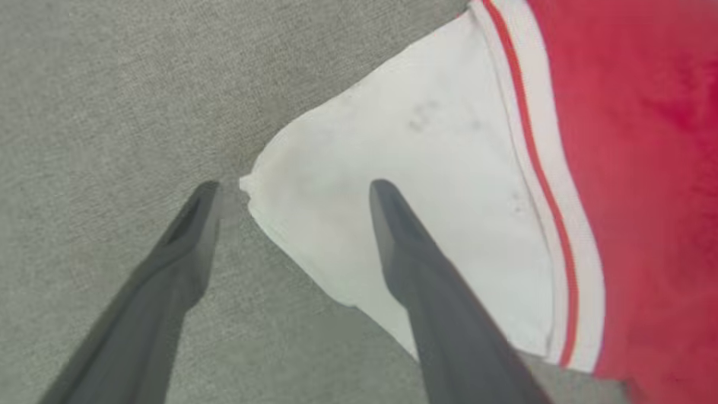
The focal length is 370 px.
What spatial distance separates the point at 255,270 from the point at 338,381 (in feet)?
0.190

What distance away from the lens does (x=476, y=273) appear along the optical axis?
160 mm

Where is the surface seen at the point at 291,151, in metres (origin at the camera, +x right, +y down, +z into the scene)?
(-0.028, -0.021, 0.152)

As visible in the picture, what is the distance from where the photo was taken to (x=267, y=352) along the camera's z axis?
15.8 cm

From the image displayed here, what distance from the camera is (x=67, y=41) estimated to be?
0.487 ft

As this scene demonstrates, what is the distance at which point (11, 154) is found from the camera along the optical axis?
0.483 ft

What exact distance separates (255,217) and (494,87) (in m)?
0.113

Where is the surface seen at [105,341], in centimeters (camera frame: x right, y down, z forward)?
(-4.2, 2.3, 5.8)

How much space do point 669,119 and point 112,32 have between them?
0.794ft

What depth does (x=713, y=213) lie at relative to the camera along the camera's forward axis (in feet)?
0.518

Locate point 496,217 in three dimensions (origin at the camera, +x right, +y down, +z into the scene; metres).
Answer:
(0.055, 0.006, 0.160)

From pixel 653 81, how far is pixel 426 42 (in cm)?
9.2

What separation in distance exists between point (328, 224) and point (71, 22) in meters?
0.153

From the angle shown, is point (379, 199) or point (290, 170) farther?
point (290, 170)

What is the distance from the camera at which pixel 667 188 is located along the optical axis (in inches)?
6.30

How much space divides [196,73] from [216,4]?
0.033 m

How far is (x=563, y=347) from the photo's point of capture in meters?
0.163

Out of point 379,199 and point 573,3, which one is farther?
point 573,3

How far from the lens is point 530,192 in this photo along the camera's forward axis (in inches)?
6.29

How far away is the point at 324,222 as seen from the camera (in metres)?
0.156
